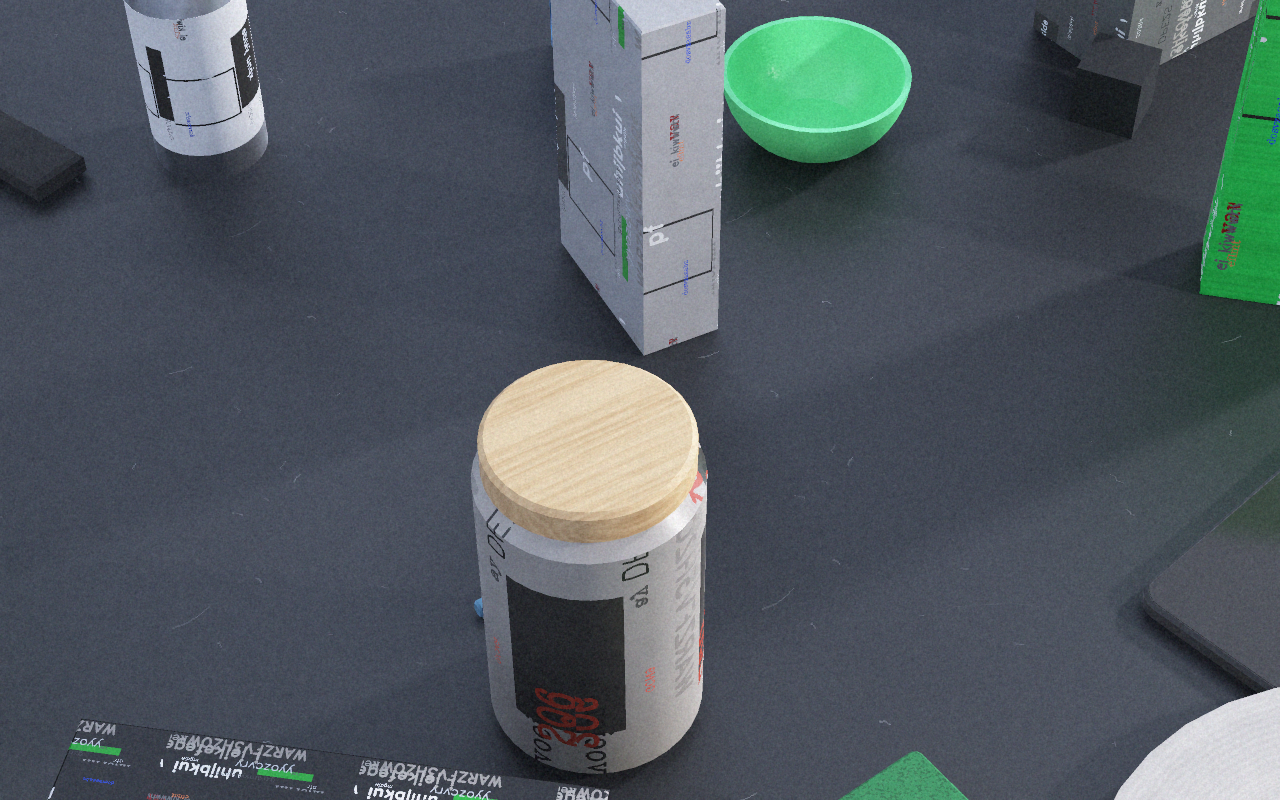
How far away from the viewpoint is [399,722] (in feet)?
2.723

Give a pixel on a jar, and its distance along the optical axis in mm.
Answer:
[592,563], 720 mm

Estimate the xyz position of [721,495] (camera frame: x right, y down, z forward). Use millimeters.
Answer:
(34, 40, 910)

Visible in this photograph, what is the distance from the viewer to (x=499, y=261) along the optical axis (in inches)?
39.86

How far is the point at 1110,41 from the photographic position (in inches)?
42.26

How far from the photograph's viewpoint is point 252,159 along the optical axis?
106.1 cm

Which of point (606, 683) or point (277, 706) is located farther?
point (277, 706)

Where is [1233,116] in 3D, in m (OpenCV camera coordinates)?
(0.262, -0.125, 0.960)

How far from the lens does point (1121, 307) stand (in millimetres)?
988

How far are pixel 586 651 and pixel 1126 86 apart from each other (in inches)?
18.07

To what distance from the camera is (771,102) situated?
1084mm

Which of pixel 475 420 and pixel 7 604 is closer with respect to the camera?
pixel 7 604

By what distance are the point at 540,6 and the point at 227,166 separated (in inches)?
7.94

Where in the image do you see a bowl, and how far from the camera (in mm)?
[815, 87], 1090 mm

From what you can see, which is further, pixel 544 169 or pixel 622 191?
pixel 544 169

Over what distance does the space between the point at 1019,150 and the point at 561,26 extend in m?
0.265

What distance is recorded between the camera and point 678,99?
0.874 meters

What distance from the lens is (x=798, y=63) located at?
108.9cm

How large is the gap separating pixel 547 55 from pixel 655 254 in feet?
0.766
